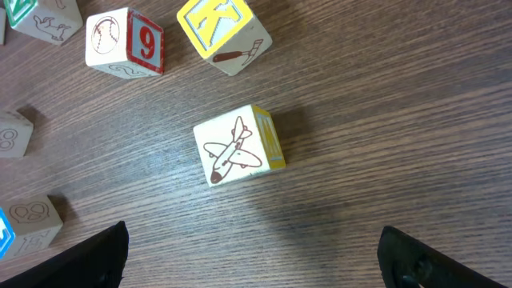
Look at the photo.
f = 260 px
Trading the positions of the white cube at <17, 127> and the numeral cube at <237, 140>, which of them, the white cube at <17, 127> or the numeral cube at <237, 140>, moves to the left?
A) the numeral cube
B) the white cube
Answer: A
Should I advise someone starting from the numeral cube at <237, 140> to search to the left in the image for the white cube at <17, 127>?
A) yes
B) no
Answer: A
